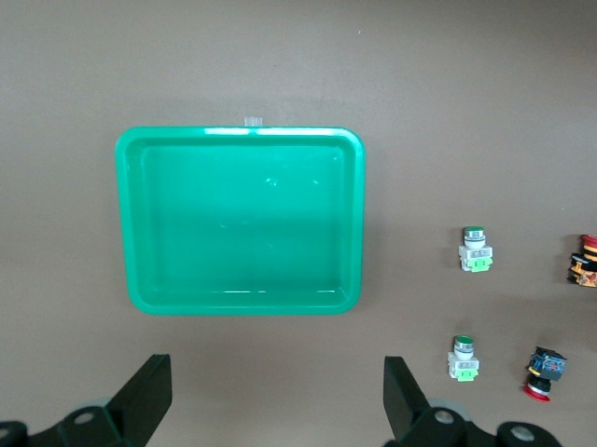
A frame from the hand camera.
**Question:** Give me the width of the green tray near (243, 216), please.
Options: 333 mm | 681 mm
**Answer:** 333 mm

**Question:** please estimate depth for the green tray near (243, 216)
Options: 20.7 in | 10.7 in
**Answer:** 20.7 in

